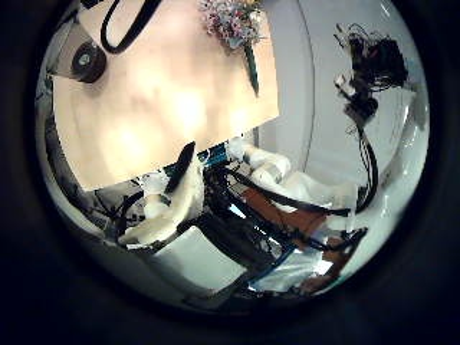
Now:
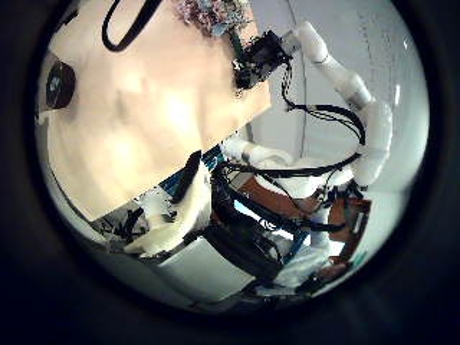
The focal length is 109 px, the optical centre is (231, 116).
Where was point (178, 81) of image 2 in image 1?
[196, 82]
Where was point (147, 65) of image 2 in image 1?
[171, 64]
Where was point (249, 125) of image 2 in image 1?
[256, 131]
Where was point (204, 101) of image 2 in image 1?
[216, 102]
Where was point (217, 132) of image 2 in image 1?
[223, 132]
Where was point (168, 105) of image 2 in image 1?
[184, 101]
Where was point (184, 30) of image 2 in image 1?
[206, 39]
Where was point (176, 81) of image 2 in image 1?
[193, 81]
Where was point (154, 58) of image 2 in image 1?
[178, 59]
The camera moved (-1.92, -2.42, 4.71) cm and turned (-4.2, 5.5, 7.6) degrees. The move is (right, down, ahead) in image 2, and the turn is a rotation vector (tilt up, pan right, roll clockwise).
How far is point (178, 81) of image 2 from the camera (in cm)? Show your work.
In image 1: (196, 82)
Lens distortion: too large to triangulate
Depth by eye ≈ 32.0 cm
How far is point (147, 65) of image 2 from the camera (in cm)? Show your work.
In image 1: (171, 64)
Lens distortion: too large to triangulate
Depth by eye ≈ 24.5 cm
